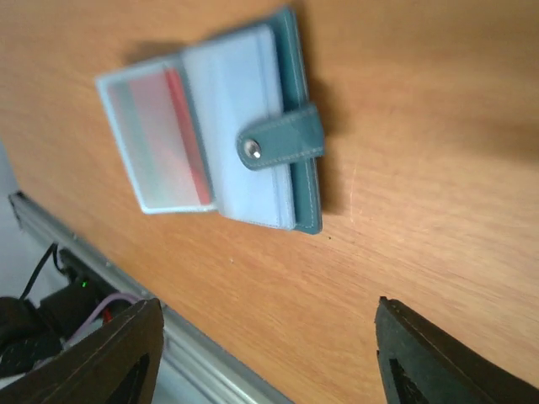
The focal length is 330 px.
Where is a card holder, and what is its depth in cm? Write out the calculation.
Pixel: (210, 132)
Edge pixels: (193, 45), (255, 223)
Apparent span = √((255 - 193)² + (223 - 45)²) = 188 px
True span ≈ 10.0 cm
Depth = focal length × true span / apparent span = 330 × 10.0 / 188 = 17.6 cm
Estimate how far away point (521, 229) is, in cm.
12.1
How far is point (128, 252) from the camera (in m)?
0.364
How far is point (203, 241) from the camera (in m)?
0.259
